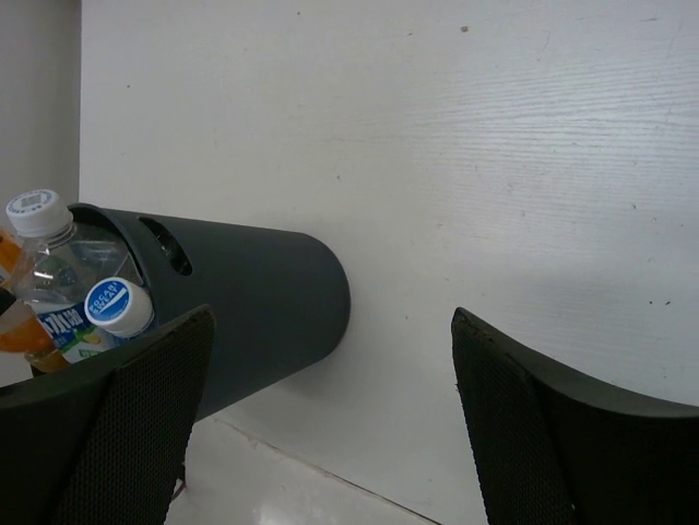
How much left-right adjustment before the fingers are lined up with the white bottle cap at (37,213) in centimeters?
left by 18.7

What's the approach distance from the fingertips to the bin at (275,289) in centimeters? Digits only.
13.5

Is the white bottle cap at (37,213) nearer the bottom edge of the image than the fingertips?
No.

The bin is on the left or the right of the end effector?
left

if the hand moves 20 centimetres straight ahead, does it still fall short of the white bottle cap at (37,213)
No.

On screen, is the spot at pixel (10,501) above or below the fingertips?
Below.

